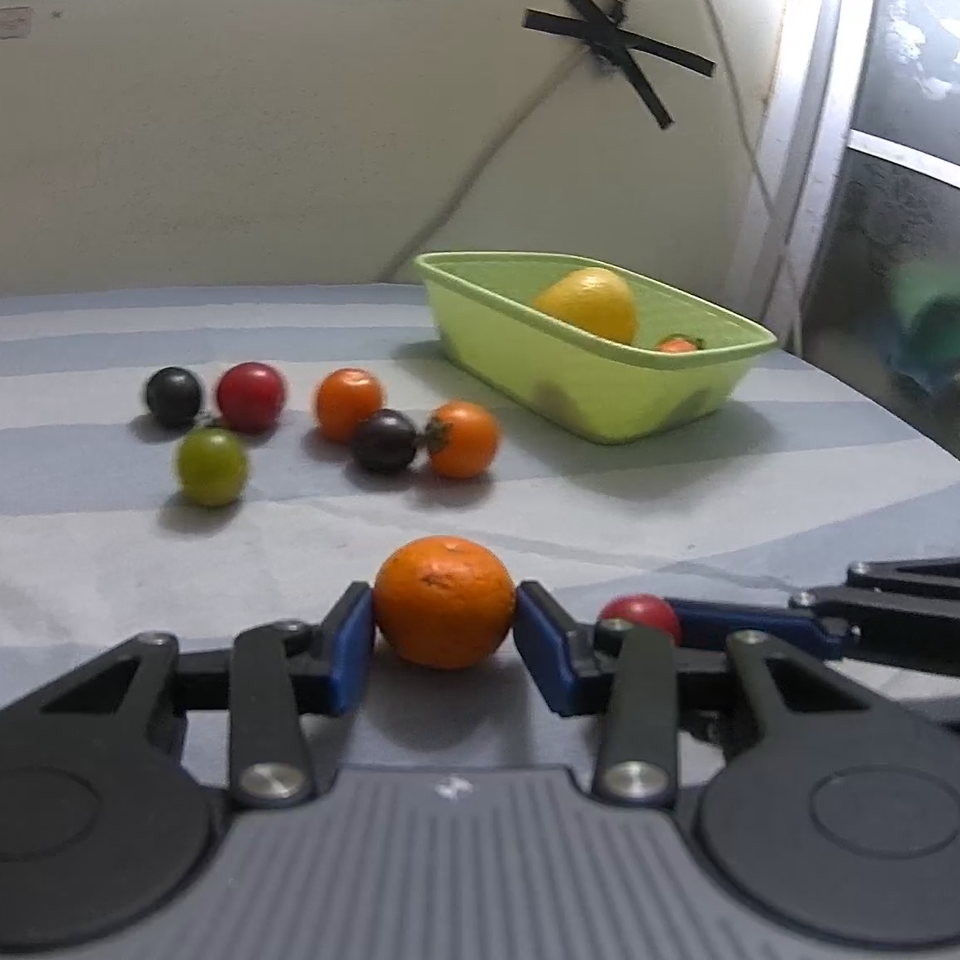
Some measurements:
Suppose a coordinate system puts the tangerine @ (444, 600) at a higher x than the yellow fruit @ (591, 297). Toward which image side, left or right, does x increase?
left
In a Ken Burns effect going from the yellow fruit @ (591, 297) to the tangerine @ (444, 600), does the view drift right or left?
left
